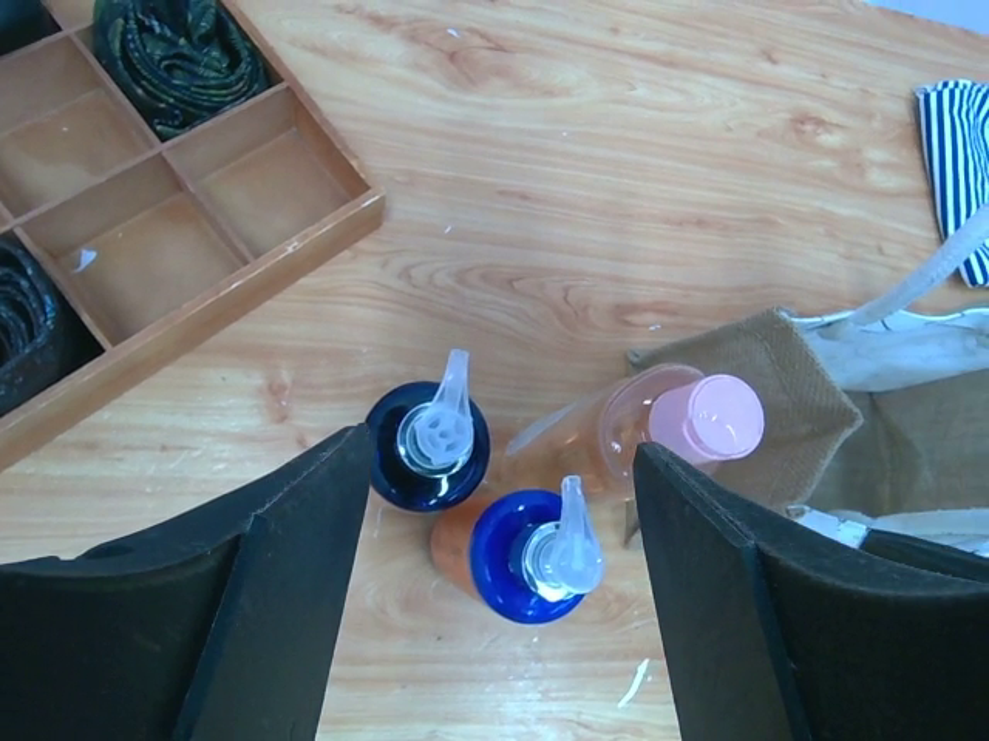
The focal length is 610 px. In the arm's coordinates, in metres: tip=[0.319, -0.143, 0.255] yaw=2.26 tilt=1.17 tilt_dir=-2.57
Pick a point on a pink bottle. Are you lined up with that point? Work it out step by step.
Pink bottle: at (703, 422)
Where the gripper would land, going straight down: (442, 486)
Gap right in the picture: about 0.082 m
Gap up in the picture: about 0.021 m
Picture right, in the arm's axes = (cos(yaw), sin(yaw)) = (cos(2.26), sin(2.26)) = (-0.636, 0.772)
Picture up, in the arm's axes = (-sin(yaw), cos(yaw)) = (-0.772, -0.636)
Move = gap right * picture right + gap up * picture up = 0.082 * (-0.636, 0.772) + 0.021 * (-0.772, -0.636) = (-0.068, 0.050) m
Goal = tip + move = (0.319, -0.143) + (-0.068, 0.050) = (0.251, -0.093) m
Distance to move = sqrt((-0.068)^2 + 0.050^2) = 0.084 m
Lined up (within 0.02 m)? 0.084 >= 0.02, so no
